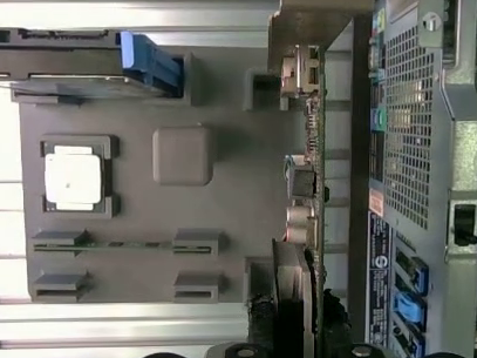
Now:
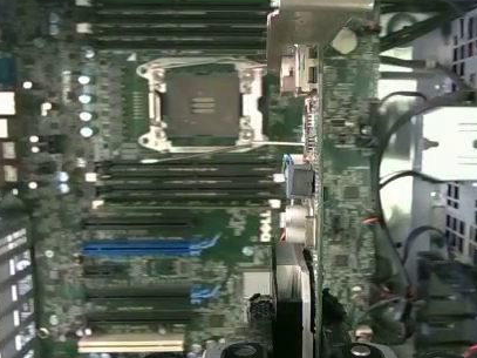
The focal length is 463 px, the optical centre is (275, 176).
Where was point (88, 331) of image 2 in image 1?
hidden
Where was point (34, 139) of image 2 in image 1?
hidden
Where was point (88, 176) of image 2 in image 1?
hidden
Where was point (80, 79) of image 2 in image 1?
hidden
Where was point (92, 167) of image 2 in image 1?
hidden
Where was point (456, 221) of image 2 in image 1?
out of view
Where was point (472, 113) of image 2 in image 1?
out of view
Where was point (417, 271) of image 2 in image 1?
out of view
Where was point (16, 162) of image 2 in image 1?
hidden
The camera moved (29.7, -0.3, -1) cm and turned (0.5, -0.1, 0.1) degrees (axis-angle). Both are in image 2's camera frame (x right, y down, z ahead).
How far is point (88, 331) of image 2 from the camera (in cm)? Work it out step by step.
Same point in image 1: hidden, so can't triangulate
Depth ≈ 37.9 cm
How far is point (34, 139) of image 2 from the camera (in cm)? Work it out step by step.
Same point in image 1: hidden, so can't triangulate
Depth ≈ 36.1 cm
